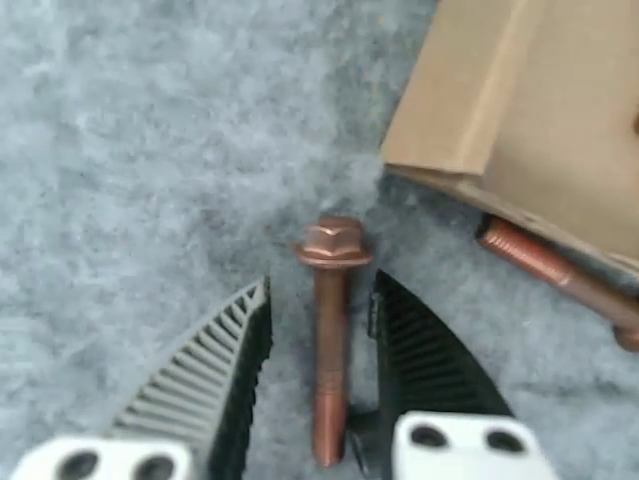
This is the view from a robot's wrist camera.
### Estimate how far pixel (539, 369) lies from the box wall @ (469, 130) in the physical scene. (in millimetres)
96

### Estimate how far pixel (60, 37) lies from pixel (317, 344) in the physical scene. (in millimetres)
99

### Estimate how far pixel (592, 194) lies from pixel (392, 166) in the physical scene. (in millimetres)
69

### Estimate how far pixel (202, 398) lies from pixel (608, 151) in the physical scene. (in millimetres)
134

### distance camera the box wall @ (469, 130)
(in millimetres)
83

